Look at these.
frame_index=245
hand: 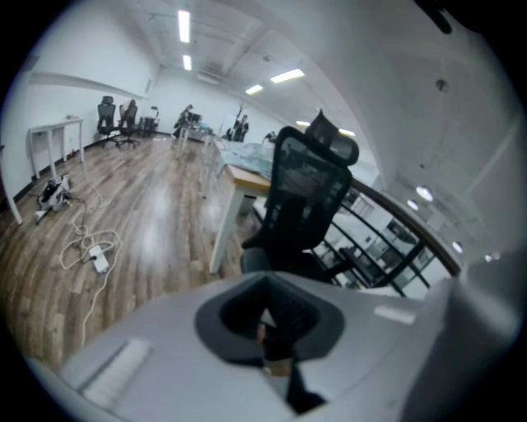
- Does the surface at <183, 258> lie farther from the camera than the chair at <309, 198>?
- yes
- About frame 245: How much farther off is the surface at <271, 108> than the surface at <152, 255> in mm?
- approximately 3703 millimetres
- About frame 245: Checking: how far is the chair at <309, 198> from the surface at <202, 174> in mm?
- approximately 2225 millimetres
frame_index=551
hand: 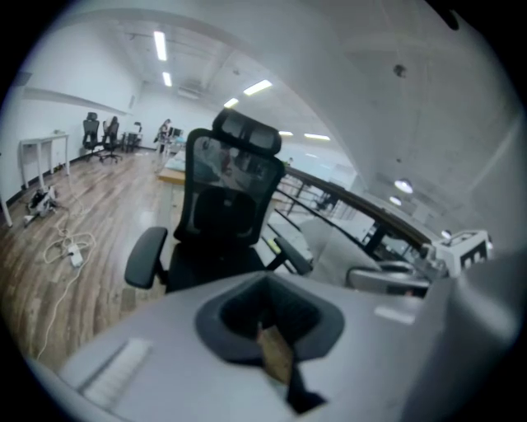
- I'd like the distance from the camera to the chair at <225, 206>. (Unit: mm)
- approximately 597 millimetres
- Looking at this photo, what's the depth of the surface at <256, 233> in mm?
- approximately 728 millimetres
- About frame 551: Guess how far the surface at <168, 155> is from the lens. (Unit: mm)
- approximately 3857 millimetres
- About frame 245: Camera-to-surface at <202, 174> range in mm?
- approximately 2165 millimetres
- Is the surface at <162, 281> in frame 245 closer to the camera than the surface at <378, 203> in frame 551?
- yes
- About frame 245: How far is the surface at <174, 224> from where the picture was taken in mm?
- approximately 1018 millimetres
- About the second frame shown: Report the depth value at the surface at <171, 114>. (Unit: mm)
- approximately 3434 millimetres
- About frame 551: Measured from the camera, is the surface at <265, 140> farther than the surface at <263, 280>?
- yes
